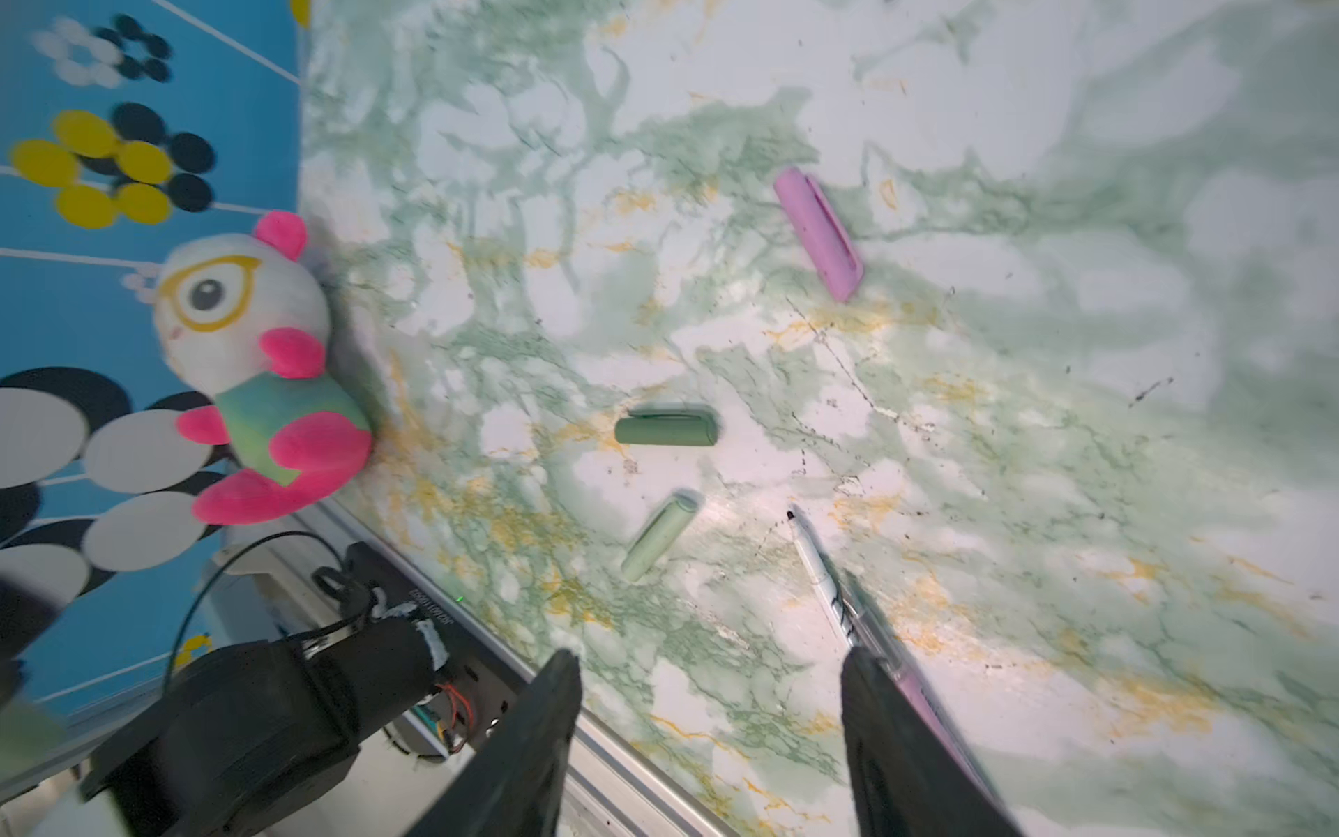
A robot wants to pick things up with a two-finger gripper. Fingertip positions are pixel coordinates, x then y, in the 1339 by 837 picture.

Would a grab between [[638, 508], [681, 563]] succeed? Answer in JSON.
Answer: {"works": true}

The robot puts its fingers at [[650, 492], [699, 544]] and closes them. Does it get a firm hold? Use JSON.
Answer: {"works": true}

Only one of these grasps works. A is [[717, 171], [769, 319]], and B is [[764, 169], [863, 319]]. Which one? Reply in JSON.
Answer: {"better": "B", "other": "misses"}

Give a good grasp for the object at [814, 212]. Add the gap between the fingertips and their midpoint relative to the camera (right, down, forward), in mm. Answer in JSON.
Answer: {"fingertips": [[787, 160], [861, 312]], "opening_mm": 71, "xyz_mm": [51, -70, 205]}

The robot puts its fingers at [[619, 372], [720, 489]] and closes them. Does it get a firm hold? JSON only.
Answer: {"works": false, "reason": "slips"}

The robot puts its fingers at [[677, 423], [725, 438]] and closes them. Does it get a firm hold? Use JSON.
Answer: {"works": false, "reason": "finger_hits_object"}

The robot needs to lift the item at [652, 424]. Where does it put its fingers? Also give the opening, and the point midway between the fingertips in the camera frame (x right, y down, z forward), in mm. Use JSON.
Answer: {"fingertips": [[605, 430], [740, 428]], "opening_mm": 82, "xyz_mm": [-21, 11, 249]}

